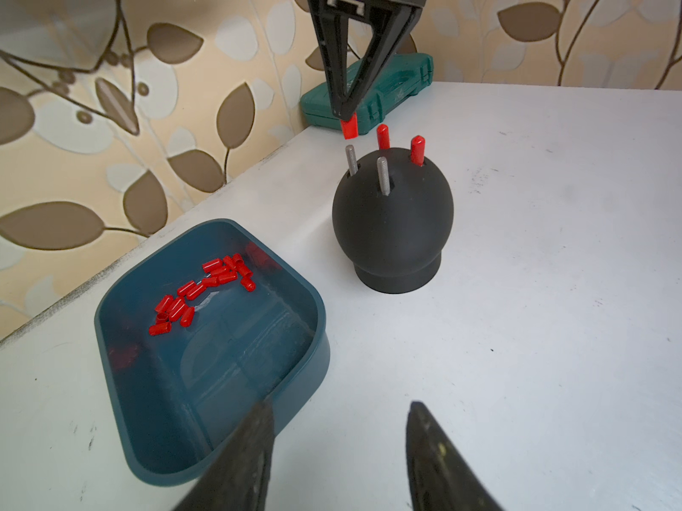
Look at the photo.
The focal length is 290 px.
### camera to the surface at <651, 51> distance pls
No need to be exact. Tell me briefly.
I'd say 18 inches.

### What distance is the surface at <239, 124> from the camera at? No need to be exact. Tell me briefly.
Its depth is about 22 inches.

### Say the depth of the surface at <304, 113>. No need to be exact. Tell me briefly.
Estimated at 25 inches.

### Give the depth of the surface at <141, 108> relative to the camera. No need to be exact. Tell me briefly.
Close to 17 inches.

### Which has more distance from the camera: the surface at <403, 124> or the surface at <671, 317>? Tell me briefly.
The surface at <403, 124>, it's more distant.

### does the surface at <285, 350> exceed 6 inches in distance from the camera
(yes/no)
Yes.

